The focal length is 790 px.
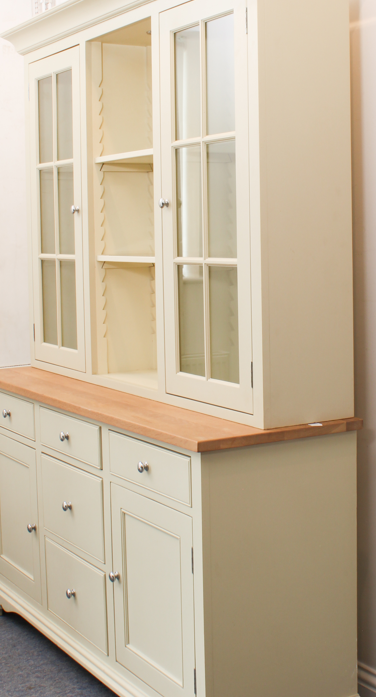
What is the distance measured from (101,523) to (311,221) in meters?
1.09

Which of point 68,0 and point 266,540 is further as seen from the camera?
point 68,0

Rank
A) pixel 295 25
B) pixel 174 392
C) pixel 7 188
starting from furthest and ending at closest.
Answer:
pixel 7 188, pixel 174 392, pixel 295 25

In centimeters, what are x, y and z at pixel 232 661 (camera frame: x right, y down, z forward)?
(11, 78, 195)

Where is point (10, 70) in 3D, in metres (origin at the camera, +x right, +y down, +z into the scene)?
(-0.81, -1.27, 3.63)

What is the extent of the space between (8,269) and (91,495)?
1612 mm

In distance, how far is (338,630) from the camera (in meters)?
2.12

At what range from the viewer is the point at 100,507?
2.38 m

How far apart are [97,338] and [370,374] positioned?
971 mm

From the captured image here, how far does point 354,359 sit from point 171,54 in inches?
38.7

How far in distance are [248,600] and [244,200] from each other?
99 cm

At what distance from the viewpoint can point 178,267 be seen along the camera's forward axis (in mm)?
2219

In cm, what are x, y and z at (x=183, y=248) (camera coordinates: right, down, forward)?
(-1, -28, 220)

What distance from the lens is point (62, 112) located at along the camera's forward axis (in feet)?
9.17

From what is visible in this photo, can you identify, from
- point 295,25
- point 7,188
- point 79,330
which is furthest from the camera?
point 7,188

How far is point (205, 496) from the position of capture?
1901mm

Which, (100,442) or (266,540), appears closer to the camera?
(266,540)

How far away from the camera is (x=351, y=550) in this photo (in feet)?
6.97

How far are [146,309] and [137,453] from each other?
2.62 feet

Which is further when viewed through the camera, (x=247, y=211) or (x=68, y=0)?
(x=68, y=0)

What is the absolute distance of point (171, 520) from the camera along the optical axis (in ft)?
6.66

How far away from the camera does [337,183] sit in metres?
2.03

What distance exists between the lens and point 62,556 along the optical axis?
2615mm
